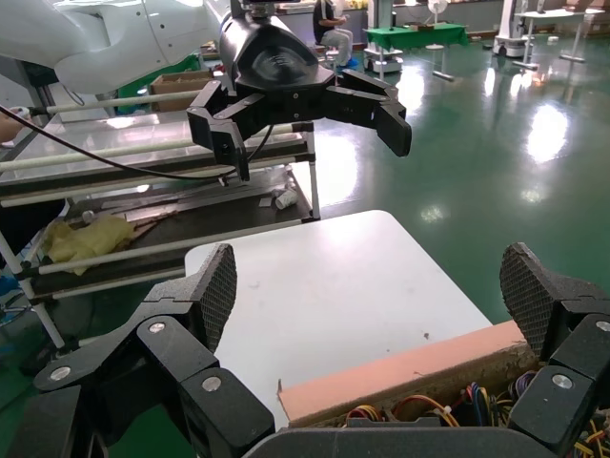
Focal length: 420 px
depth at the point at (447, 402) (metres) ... 0.442
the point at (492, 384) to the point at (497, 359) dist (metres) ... 0.031
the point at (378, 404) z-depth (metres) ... 0.421
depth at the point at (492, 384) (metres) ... 0.450
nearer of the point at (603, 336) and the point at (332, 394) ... point at (603, 336)
